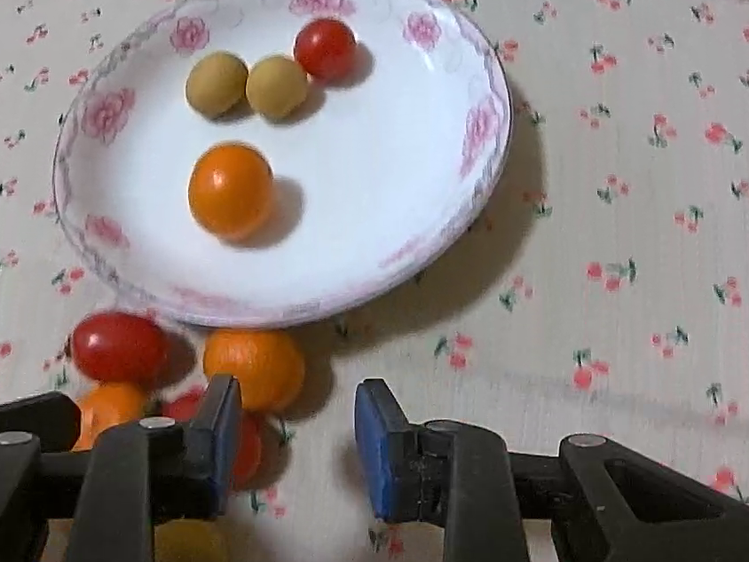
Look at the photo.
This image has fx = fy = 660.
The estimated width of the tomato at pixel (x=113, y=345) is 2.5 centimeters.
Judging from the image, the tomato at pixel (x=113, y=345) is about 3.5 centimeters long.
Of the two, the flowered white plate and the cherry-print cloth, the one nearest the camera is the cherry-print cloth.
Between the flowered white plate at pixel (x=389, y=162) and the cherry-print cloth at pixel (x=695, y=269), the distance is 13.1 centimeters.
